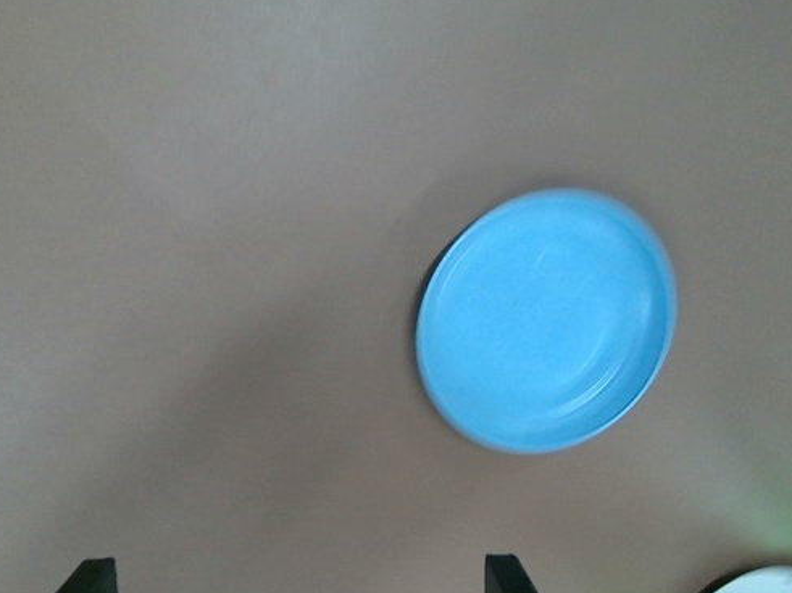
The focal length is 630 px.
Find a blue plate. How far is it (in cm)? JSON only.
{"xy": [549, 313], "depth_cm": 48.4}
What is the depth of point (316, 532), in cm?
51.5
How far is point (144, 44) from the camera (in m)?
0.406
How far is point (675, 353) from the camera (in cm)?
50.8
